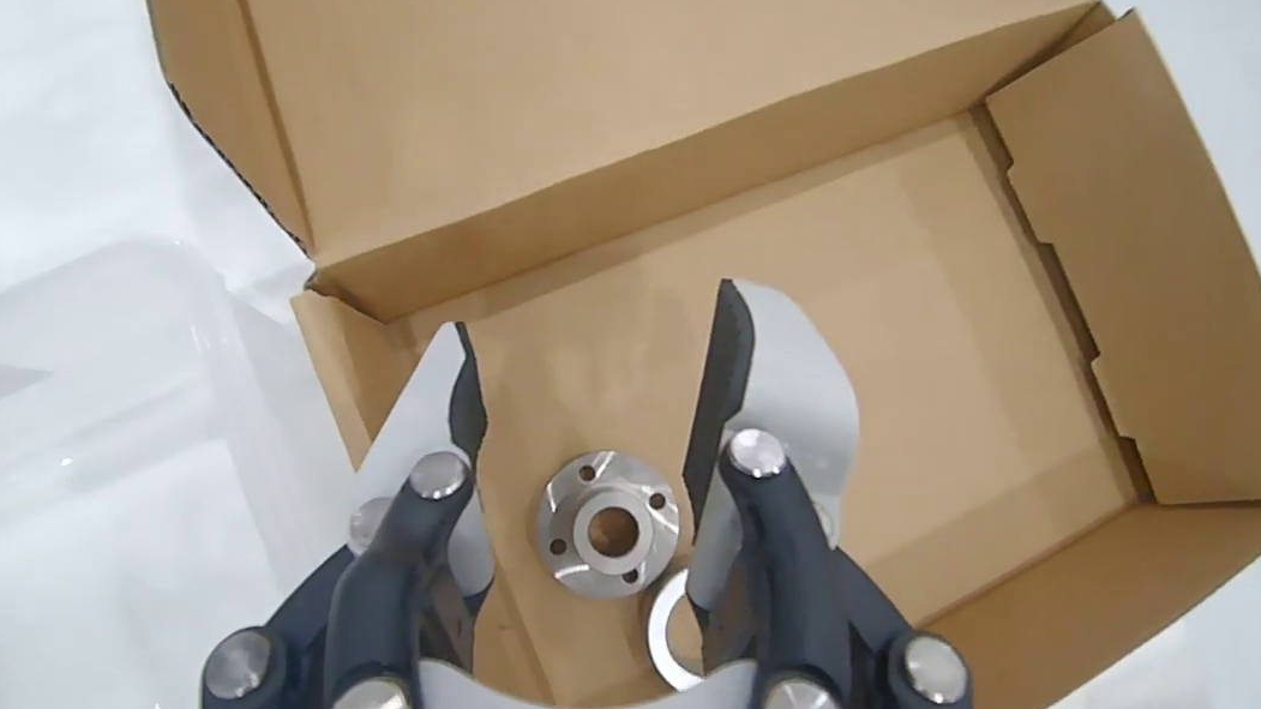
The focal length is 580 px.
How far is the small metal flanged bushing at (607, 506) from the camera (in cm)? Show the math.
Real span ≈ 5.4 cm
Edges: (607, 451), (607, 598)
Span in the image = 598 − 451 = 147 px
Depth = focal length × real span / span in the image = 580 × 5.4 / 147 = 21.3 cm
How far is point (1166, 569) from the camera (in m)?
0.211
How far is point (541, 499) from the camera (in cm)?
22.2
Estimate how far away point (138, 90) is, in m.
0.241
